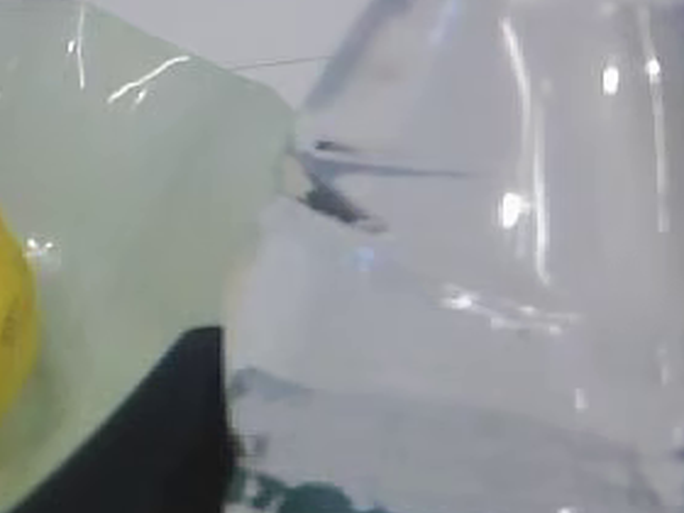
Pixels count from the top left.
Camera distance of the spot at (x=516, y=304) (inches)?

3.7 in

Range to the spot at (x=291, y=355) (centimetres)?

9.7 cm

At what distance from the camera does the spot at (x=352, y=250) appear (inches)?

3.8 in

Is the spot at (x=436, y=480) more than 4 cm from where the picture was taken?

Yes

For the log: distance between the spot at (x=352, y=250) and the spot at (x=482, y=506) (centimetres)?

2.2 cm

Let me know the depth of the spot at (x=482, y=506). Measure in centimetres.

9.5 cm

